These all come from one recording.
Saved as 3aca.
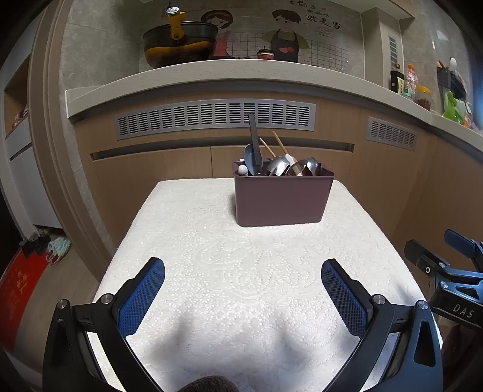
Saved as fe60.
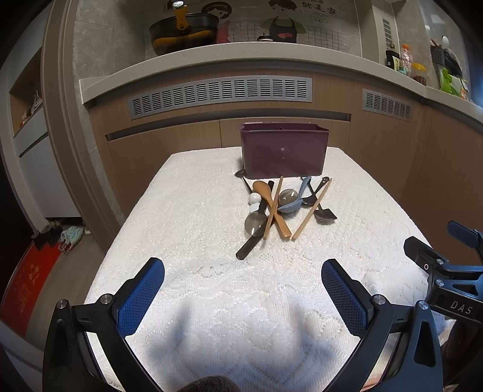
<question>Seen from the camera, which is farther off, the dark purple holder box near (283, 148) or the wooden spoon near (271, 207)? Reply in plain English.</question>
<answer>It would be the dark purple holder box.</answer>
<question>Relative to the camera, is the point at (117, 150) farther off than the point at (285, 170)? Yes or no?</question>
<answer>Yes</answer>
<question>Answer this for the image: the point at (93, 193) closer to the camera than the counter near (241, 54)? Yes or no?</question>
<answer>No</answer>
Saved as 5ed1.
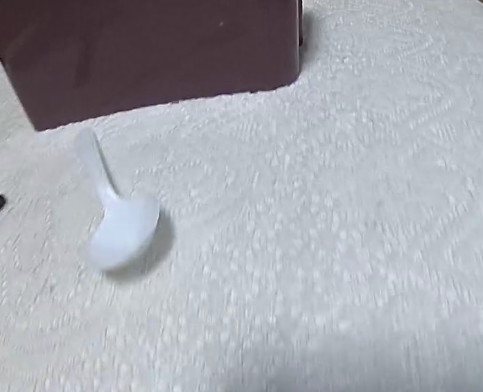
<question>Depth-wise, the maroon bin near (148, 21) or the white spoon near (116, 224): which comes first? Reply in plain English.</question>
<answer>The white spoon, by the look of it.</answer>
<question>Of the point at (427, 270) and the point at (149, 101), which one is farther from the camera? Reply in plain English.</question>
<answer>The point at (149, 101) sits farther back.</answer>
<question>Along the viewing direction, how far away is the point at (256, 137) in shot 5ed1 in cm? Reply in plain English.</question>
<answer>Maybe 20.1 cm.</answer>
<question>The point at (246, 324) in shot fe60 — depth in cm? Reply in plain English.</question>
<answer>It's 15.6 cm away.</answer>
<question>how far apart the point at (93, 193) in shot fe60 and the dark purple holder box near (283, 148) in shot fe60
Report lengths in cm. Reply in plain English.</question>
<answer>I'd say 67.3 cm.</answer>
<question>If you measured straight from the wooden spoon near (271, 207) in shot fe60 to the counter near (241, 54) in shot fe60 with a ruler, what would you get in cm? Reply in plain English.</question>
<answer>It's about 43.4 cm.</answer>
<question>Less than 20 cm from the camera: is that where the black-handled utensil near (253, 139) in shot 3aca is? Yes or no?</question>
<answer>No</answer>
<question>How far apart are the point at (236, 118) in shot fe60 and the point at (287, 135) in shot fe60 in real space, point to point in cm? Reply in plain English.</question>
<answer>About 25.3 cm.</answer>
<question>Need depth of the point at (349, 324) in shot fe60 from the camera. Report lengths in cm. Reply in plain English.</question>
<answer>Estimated at 6.4 cm.</answer>
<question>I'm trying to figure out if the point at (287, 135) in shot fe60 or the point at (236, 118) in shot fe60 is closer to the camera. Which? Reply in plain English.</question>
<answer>It looks like the point at (287, 135) in shot fe60 is nearer.</answer>
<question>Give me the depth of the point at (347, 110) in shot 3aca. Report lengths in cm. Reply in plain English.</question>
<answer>Approximately 43.2 cm.</answer>
